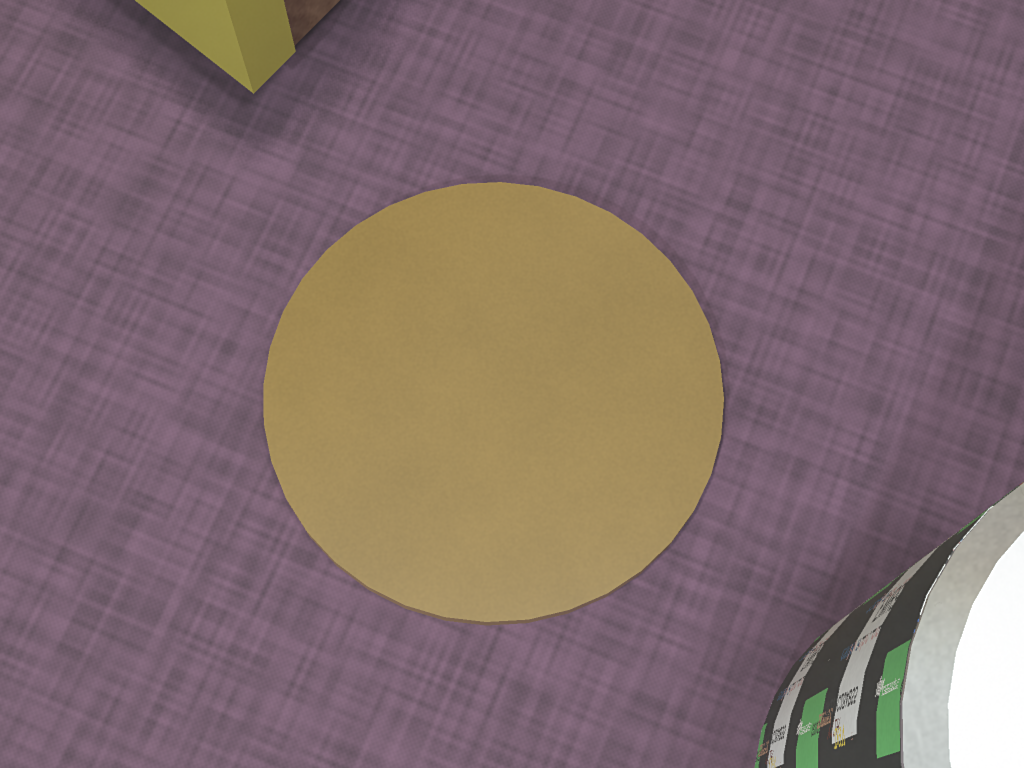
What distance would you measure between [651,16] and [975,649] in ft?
0.603

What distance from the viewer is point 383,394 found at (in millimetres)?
289

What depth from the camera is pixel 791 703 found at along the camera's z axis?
24.7 cm

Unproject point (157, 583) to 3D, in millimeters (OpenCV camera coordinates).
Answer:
(-65, 36, 282)

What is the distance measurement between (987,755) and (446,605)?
0.418ft

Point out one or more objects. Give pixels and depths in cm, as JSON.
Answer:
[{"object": "coaster", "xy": [493, 403], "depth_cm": 28.9}]

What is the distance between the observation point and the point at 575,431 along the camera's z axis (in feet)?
0.943

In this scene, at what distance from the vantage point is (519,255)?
29.8 centimetres

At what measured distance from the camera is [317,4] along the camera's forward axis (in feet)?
0.982

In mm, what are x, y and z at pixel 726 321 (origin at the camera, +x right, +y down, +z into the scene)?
(41, -12, 299)

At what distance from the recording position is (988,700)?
168 mm

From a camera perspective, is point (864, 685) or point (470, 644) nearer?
point (864, 685)

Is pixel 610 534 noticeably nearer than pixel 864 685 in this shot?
No

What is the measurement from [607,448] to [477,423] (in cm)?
2.5

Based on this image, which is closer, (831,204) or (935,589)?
(935,589)

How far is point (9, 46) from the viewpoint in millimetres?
315

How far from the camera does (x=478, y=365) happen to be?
291 millimetres

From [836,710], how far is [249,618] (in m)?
0.116
